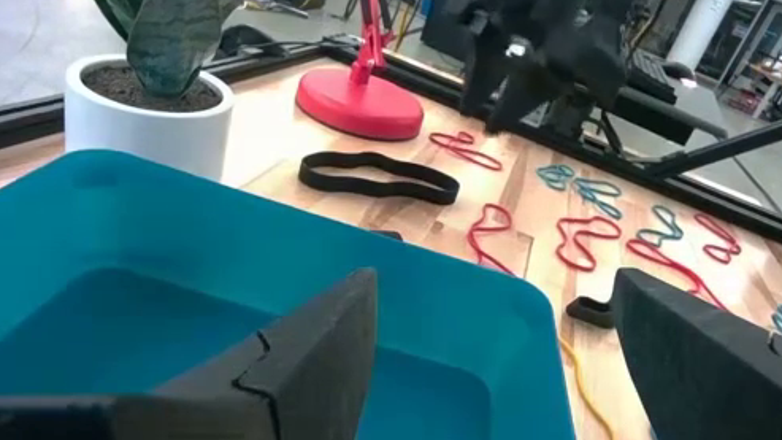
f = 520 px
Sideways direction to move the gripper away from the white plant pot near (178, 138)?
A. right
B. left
A
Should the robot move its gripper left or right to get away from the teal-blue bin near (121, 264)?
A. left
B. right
B
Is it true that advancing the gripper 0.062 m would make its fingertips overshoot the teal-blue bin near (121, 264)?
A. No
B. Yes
A
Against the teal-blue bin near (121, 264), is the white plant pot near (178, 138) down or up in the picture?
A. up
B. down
A
